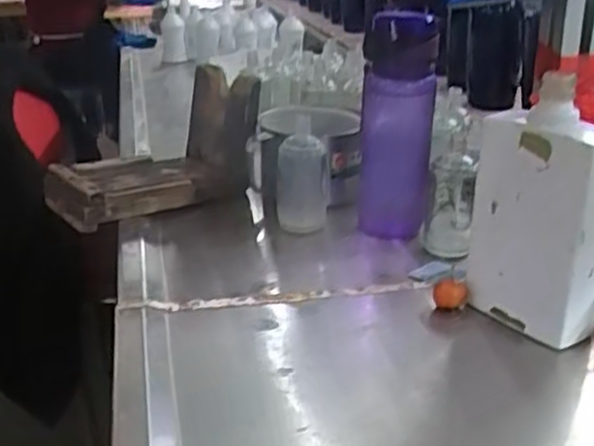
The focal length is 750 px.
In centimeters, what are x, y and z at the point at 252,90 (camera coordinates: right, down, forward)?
(-5.3, -15.7, 89.9)

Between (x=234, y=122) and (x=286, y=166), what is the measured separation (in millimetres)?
139

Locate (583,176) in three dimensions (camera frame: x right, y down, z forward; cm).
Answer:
(21.0, -3.4, 55.8)

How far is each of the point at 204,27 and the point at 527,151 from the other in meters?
1.31

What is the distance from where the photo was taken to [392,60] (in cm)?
77.8

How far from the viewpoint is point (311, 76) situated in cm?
113.3

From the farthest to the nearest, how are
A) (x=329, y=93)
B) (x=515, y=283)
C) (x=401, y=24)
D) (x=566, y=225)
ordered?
(x=329, y=93) > (x=401, y=24) > (x=515, y=283) > (x=566, y=225)

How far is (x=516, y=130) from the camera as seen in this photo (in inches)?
23.95

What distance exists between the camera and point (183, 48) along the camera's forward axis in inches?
69.25

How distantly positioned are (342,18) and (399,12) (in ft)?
4.90

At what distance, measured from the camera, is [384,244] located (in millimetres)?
806

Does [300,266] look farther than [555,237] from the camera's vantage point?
Yes

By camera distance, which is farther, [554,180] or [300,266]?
[300,266]

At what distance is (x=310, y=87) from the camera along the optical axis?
3.702 ft

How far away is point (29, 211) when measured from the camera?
4.071ft

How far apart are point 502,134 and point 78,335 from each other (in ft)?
3.13

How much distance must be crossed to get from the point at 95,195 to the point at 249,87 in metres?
0.23

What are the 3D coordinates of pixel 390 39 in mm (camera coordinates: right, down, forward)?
(94, -185, 766)

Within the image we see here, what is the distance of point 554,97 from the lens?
59.1 cm

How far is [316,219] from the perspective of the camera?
83.0 cm

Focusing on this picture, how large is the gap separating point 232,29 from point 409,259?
1.16m

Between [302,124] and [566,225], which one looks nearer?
[566,225]

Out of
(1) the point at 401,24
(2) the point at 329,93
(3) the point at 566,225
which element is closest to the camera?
(3) the point at 566,225
